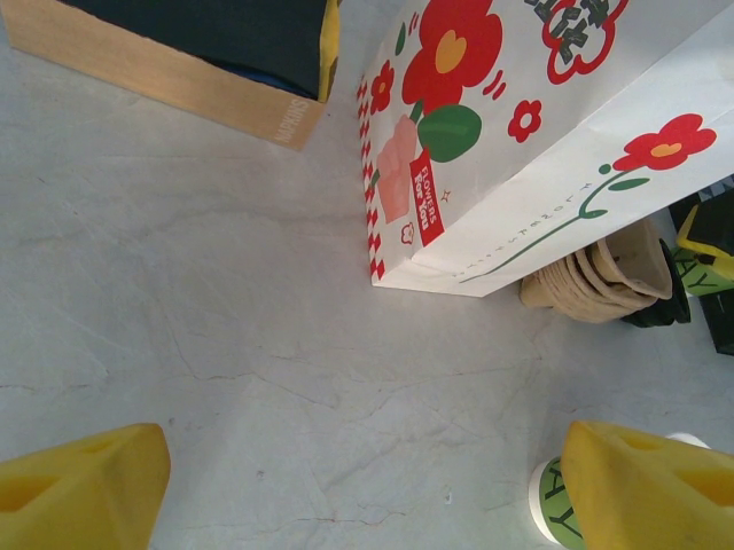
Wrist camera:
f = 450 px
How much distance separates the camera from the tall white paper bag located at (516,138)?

22.8 centimeters

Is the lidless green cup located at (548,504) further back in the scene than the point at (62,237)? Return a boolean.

true

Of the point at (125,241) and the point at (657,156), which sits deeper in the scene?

the point at (125,241)

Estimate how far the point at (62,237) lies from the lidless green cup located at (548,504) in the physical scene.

37.5 centimeters

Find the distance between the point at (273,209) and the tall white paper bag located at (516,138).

18.4 centimeters

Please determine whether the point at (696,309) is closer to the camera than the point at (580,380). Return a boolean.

false

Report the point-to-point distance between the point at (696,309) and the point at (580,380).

27.0 centimeters

